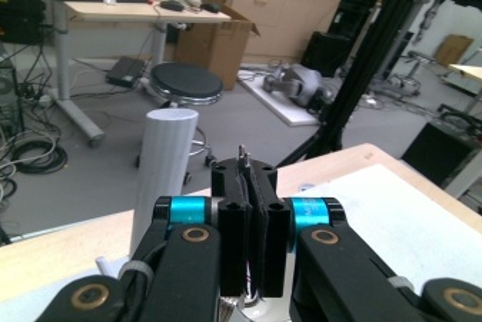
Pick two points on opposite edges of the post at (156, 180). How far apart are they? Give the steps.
True size ≈ 2.0 cm
Opposite edges: (137, 177), (182, 185)
Size in the image = √((182 − 137)² + (185 − 177)²) = 46 px
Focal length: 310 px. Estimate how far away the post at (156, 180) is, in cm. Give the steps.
Distance = focal length × true size ÷ size in the image = 310 × 2.0 ÷ 46 = 13.5 cm
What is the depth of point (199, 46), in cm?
226.0
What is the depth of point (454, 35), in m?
4.452
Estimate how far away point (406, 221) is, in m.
0.552
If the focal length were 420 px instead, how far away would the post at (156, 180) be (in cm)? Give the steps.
Distance = focal length × true size ÷ size in the image = 420 × 2.0 ÷ 46 = 18.3 cm
